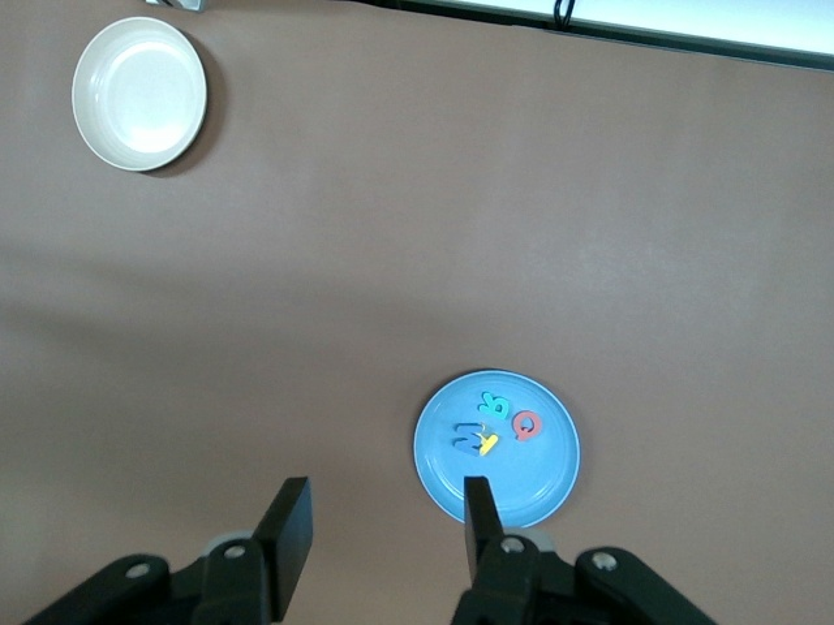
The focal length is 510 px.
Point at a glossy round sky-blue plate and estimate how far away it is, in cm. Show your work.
Position in the image: (546, 477)
Edges: (413, 438), (580, 456)
Size in the image = sqrt((580 - 413)^2 + (456 - 438)^2) = 168 px
Actual size: about 20.0 cm
Depth = focal length * actual size / size in the image = 510 * 20.0 / 168 = 60.7 cm
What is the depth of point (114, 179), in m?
0.704
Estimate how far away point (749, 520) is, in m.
0.579
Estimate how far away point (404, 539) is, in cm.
65.6
